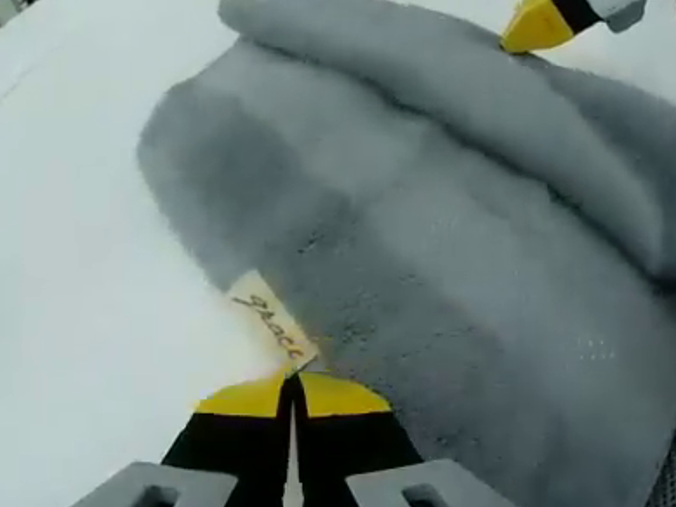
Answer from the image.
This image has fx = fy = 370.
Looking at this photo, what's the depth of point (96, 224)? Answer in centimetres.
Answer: 16.6 centimetres
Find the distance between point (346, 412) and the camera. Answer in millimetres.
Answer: 86 millimetres
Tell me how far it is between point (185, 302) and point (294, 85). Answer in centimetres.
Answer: 12.9 centimetres
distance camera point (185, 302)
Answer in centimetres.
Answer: 14.4 centimetres
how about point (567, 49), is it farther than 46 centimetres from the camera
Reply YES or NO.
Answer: NO
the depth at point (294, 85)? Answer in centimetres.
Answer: 18.8 centimetres
